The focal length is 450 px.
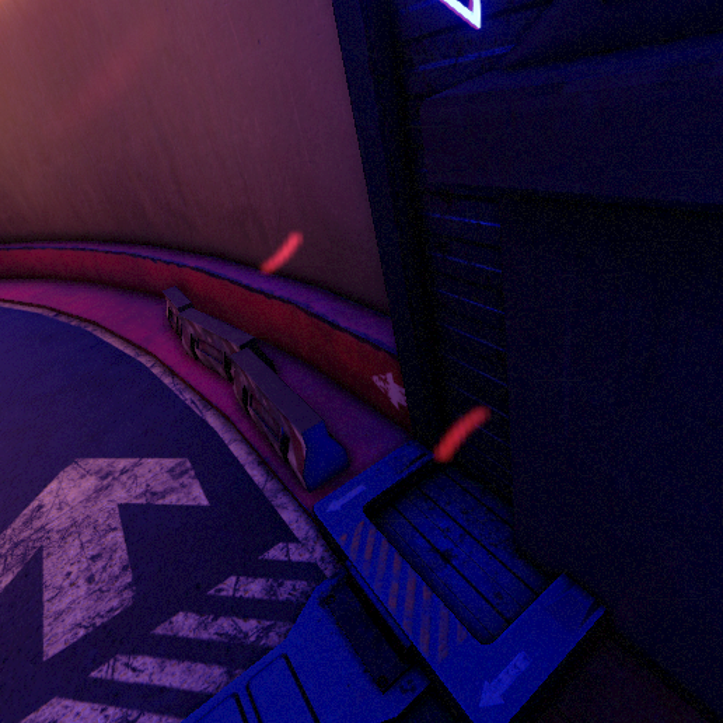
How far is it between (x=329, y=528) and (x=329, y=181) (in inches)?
165

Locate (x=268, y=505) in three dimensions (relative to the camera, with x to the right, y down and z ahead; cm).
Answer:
(-116, 176, 571)

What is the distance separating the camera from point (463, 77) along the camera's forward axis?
2.81m

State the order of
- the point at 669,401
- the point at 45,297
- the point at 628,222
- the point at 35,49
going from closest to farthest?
the point at 628,222 < the point at 669,401 < the point at 35,49 < the point at 45,297

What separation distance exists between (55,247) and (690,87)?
18219mm

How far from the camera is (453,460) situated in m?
5.37

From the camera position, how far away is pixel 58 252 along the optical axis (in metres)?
15.2

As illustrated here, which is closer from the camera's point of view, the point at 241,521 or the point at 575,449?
the point at 575,449

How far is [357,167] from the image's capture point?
5.12 m

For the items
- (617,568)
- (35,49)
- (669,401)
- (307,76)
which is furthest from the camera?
(35,49)

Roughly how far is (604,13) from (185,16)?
274 inches

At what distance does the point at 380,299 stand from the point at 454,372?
2.02 m

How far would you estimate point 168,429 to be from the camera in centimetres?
743

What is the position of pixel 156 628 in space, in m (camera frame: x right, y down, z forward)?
(-2.06, 2.65, 4.68)

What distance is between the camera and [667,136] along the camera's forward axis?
151 cm

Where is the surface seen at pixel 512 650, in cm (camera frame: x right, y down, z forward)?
(112, 213, 351)

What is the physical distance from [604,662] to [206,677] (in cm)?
333

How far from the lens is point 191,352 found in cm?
891

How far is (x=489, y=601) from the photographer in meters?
4.06

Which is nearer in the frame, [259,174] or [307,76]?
[307,76]

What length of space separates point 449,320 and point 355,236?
91.6 inches

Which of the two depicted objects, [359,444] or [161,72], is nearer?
[359,444]

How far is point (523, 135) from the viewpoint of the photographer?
1.95 m
